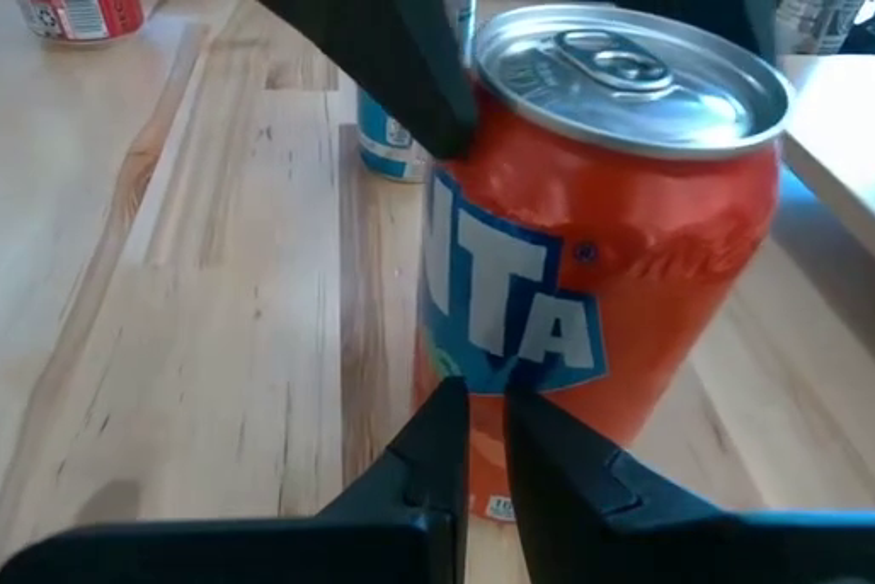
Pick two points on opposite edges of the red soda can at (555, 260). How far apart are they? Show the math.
Real span ≈ 5.3 cm
Edge pixels: (426, 216), (713, 314)
Span in pixels = √((713 − 426)² + (314 − 216)²) = 303 px
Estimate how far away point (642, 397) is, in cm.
10.9
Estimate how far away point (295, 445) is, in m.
0.173
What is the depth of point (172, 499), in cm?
15.8
